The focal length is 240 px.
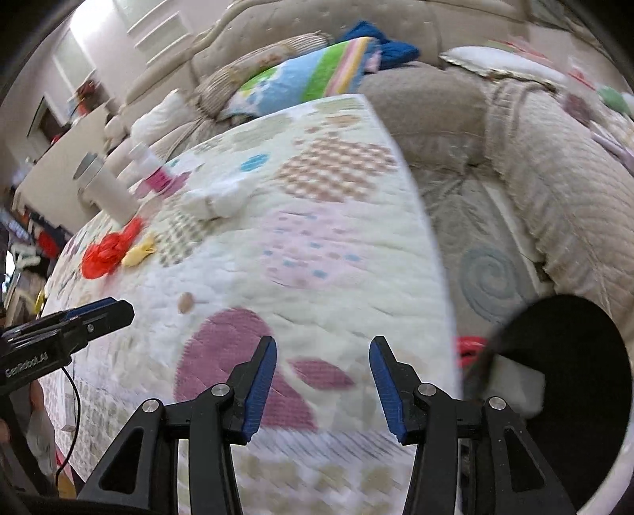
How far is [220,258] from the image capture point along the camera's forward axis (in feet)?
0.70

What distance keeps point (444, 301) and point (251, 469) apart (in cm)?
16.5

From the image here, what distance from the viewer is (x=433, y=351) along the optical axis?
130 millimetres

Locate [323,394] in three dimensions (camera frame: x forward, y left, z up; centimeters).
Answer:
(13.2, -0.3, -6.5)

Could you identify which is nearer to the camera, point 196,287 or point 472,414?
point 472,414

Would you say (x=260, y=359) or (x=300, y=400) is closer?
(x=260, y=359)

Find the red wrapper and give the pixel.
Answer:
(107, 250)

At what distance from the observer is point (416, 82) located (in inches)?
24.59

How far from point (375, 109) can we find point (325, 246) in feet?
2.70

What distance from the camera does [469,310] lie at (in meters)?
0.59

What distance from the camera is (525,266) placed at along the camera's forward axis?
582 millimetres

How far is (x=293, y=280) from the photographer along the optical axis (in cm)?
17.8

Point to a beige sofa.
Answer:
(555, 178)

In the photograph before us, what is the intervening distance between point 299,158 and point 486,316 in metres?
0.62

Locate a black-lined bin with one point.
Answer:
(567, 376)

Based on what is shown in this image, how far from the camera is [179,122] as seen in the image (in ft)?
4.00

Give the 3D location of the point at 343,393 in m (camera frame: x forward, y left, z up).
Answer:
(0.129, -0.014, -0.064)

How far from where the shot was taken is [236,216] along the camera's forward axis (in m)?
0.24

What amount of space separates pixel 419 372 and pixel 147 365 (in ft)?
0.74

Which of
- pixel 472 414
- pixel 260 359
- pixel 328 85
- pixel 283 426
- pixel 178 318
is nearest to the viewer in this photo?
pixel 472 414
